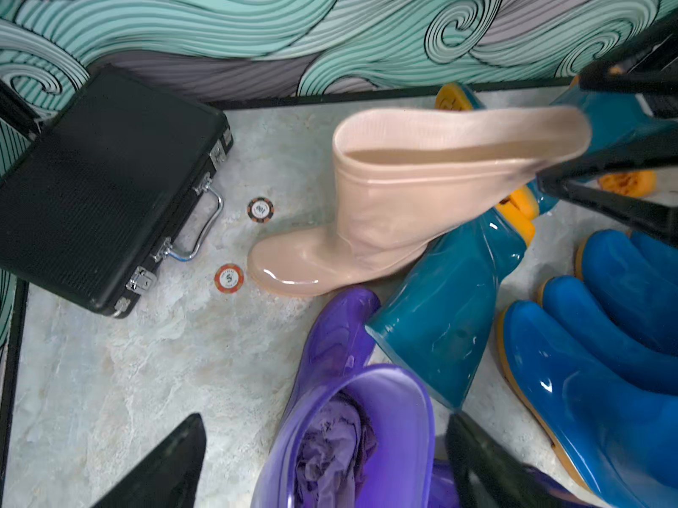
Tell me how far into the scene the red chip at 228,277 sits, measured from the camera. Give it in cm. 40.1 cm
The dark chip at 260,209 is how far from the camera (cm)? 43.8 cm
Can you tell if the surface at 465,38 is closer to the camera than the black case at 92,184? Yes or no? No
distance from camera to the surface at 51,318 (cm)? 35.7 cm
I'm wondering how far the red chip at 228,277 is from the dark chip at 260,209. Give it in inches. 4.3 in
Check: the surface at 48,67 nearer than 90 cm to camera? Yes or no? Yes
